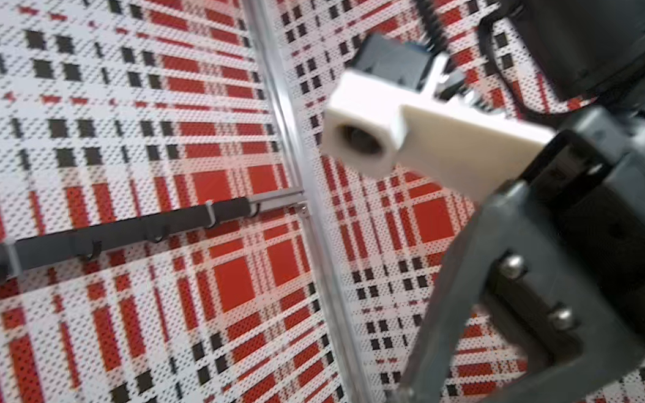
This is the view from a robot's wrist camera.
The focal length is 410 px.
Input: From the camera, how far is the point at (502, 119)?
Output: 145 millimeters
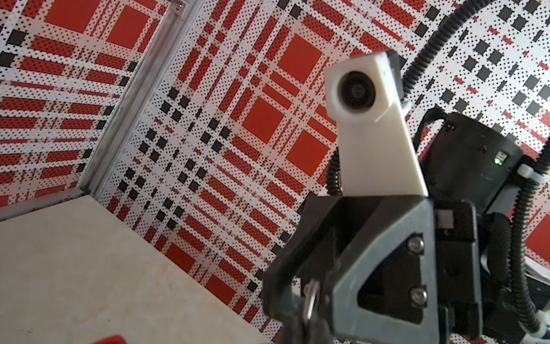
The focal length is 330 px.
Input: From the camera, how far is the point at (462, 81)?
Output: 590 millimeters
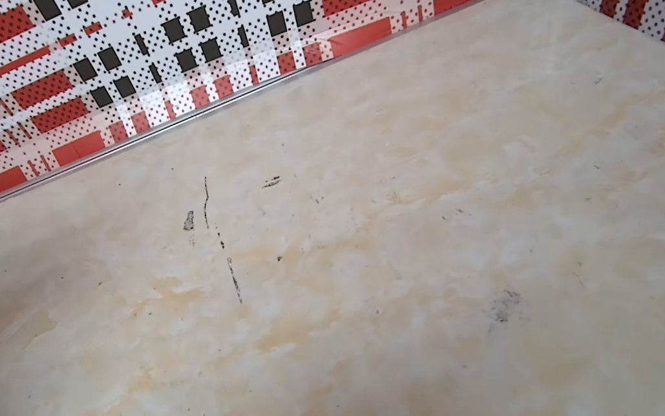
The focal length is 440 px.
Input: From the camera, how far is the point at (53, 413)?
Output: 244 millimeters
